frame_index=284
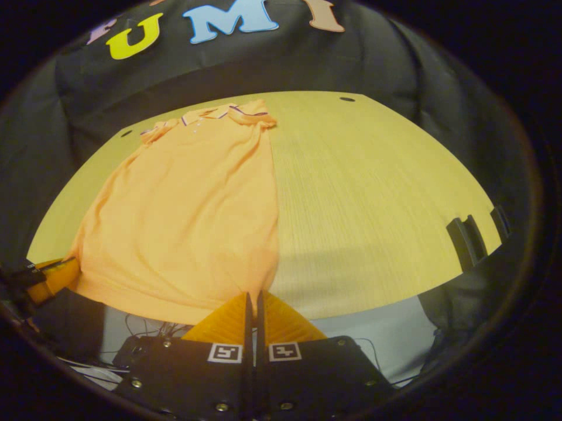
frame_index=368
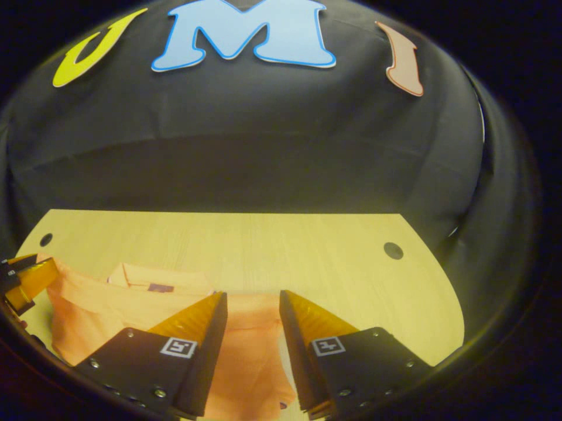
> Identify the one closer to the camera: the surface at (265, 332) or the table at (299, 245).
The surface at (265, 332)
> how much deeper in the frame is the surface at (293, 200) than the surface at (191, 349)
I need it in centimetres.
37.0 cm
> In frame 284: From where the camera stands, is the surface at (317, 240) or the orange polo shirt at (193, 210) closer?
The surface at (317, 240)
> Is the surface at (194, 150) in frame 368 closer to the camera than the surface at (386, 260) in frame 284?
Nope
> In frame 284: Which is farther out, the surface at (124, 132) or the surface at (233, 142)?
The surface at (124, 132)
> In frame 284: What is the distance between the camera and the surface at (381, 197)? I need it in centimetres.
21.0 cm
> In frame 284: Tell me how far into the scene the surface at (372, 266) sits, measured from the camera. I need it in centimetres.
15.4 cm
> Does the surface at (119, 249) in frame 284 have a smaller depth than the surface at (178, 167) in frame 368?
Yep
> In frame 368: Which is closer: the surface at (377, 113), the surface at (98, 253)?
The surface at (98, 253)
